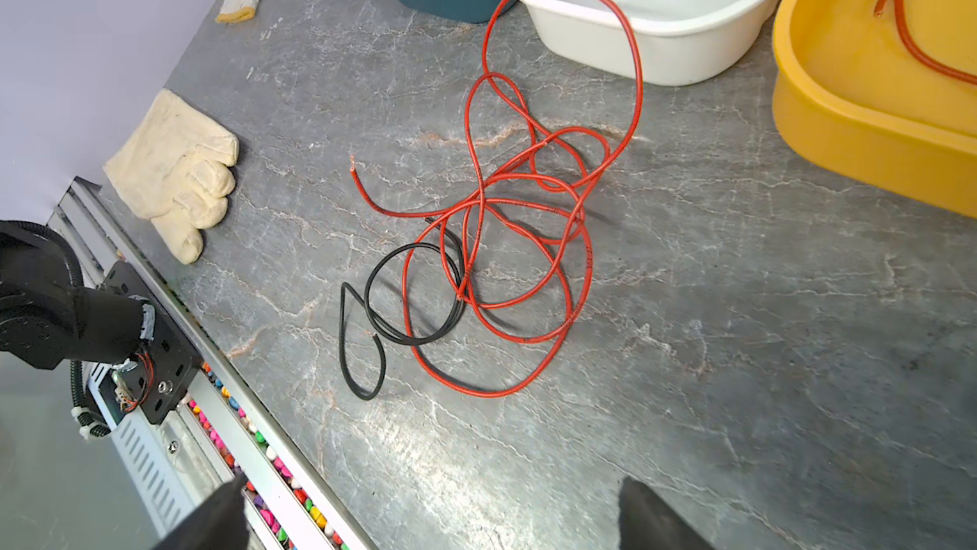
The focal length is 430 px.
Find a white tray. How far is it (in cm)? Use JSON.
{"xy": [695, 30], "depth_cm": 21.4}
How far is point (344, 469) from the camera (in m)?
0.302
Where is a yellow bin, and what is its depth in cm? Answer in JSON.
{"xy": [921, 134], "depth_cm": 16.3}
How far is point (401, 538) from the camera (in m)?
0.272
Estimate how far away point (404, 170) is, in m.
0.355
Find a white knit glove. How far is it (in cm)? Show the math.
Pixel: (170, 174)
Edge pixels: (145, 218), (217, 123)
Size in the image = √((217 − 145)² + (218 − 123)²) = 119 px
Real size ≈ 12.9 cm
Depth = focal length × real size / size in the image = 430 × 12.9 / 119 = 46.6 cm
